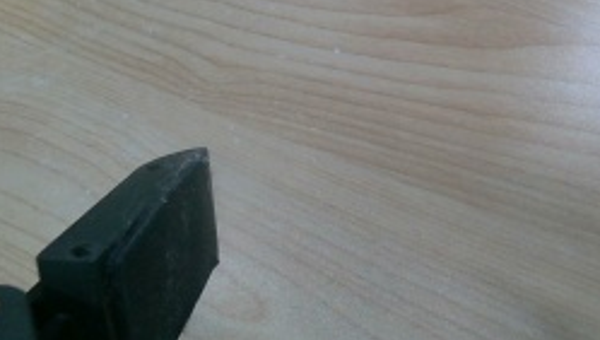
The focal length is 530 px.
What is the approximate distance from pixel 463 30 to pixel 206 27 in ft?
0.338

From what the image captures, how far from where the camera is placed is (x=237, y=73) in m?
0.198

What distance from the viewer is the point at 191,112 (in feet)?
0.624

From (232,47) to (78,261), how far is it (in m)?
0.153

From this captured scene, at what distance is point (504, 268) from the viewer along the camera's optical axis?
0.437 feet

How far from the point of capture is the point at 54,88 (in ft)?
0.691

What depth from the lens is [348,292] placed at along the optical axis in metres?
0.138

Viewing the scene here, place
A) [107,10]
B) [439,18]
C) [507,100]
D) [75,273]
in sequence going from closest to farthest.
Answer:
[75,273], [507,100], [439,18], [107,10]

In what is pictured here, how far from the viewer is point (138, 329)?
73 mm

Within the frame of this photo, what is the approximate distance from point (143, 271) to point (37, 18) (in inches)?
8.06

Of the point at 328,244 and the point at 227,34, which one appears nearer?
the point at 328,244

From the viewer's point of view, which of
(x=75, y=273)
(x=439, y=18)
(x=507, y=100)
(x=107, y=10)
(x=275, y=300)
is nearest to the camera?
(x=75, y=273)

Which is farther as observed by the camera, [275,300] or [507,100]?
[507,100]

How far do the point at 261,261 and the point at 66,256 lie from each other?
85mm

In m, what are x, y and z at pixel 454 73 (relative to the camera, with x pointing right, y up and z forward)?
(0.055, 0.034, 0.178)

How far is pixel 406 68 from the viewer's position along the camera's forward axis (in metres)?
0.184

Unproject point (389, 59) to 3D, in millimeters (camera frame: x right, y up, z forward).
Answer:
(33, 41, 188)

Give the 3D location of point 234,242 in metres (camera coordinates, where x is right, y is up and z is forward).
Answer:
(-0.018, -0.020, 0.155)

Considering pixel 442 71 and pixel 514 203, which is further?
pixel 442 71

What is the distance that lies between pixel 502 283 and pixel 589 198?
1.49 inches

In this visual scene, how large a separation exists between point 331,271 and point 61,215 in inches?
3.43

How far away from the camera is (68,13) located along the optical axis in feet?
0.786

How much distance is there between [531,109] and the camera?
0.533 feet
